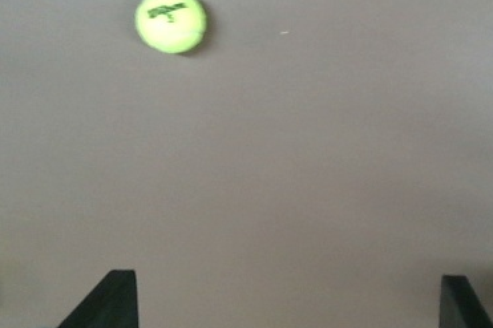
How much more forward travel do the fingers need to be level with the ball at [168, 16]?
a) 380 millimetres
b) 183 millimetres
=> a) 380 millimetres
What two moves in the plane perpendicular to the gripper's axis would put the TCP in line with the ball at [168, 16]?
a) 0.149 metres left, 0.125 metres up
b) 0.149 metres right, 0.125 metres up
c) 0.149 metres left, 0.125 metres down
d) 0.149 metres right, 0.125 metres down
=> a) 0.149 metres left, 0.125 metres up
